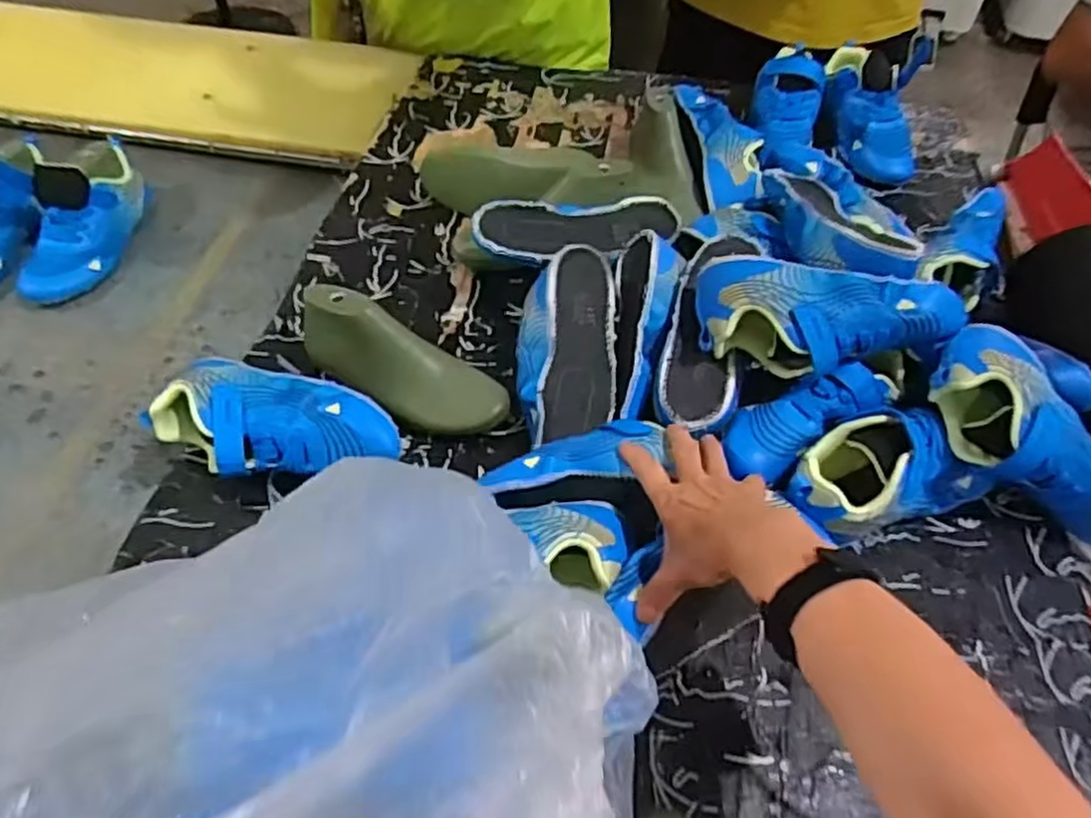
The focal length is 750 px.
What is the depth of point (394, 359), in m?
0.65
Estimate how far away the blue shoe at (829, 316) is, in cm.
61.5
